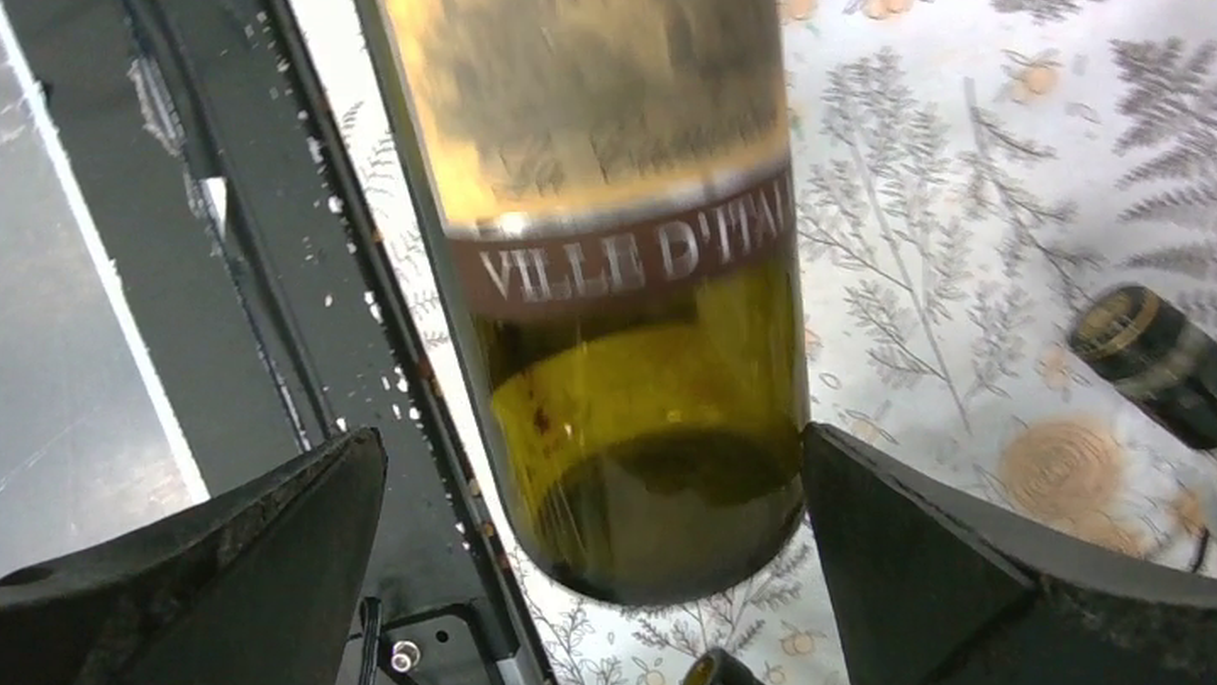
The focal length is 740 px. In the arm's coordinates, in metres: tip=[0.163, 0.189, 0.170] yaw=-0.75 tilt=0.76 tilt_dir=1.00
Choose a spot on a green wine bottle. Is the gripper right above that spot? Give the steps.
Green wine bottle: pixel (590, 51)
Where the gripper would land: (591, 439)
Gap right in the picture ≈ 0.007 m
Gap up in the picture ≈ 0.067 m
Picture right, in the arm's axes = (cos(yaw), sin(yaw)) = (cos(-0.75), sin(-0.75)) = (0.732, -0.682)
Picture up, in the arm's axes = (-sin(yaw), cos(yaw)) = (0.682, 0.732)
Move = gap right × picture right + gap up × picture up = 0.007 × (0.732, -0.682) + 0.067 × (0.682, 0.732) = (0.051, 0.044) m
New position = tip + move = (0.163, 0.189) + (0.051, 0.044) = (0.214, 0.233) m
Length of the move = √(0.051² + 0.044²) = 0.067 m
Lined up (within 0.02 m)? 0.067 ≥ 0.02, so no
